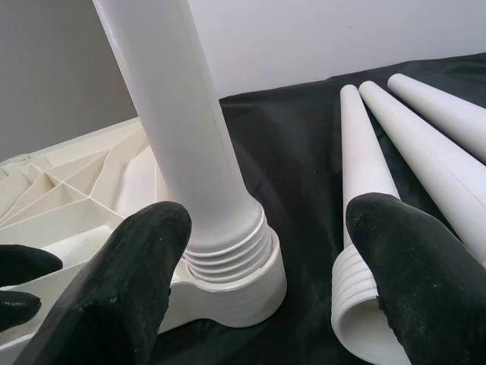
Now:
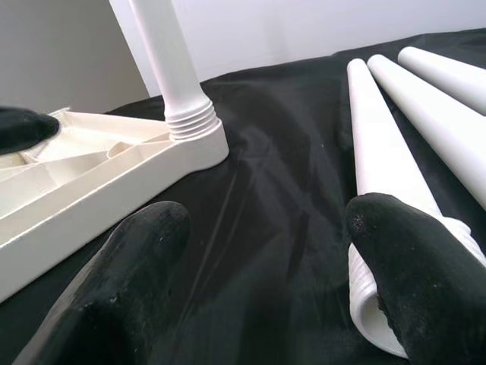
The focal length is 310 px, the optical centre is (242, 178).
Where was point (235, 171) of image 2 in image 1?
hidden
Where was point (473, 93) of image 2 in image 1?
[450, 127]
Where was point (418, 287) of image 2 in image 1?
on the gripper
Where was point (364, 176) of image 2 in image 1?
hidden
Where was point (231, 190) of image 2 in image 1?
hidden
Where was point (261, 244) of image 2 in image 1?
hidden
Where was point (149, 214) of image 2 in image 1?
on the gripper
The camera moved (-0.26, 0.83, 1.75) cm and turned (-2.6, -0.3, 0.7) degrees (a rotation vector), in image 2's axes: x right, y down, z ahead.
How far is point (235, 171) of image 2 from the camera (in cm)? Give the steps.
In image 1: hidden, so can't triangulate
Estimated depth: about 26.3 cm
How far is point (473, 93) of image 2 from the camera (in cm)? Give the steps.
In image 1: (450, 127)
Lens distortion: small
Corrected for the turn = (450, 127) rotated by (2.6, 0.3, -0.7) degrees = (453, 110)
Parallax in x = 453 - 473 = -20 px
Pixels from centre = 453 - 242 = 211 px
Depth = (focal length * move right - pixels from centre * move ahead) / parallax = (310 * (-0.26) - 211 * 1.75) / (-20) = (-80.6 - 369.25) / (-20) = -449.85 / (-20) = 22.5 cm
